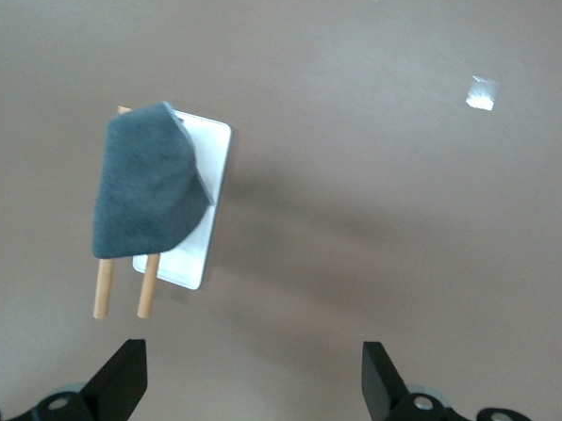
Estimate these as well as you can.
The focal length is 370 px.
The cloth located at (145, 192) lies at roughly 15 inches from the camera.
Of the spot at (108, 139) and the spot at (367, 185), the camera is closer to the spot at (108, 139).
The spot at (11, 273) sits 23 inches from the camera.
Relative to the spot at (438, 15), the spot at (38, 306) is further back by 8 inches.
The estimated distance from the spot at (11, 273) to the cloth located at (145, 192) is 16 inches.
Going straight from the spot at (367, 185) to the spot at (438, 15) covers 8 inches.
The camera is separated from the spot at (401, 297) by 19 inches.
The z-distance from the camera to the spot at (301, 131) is 18 inches.
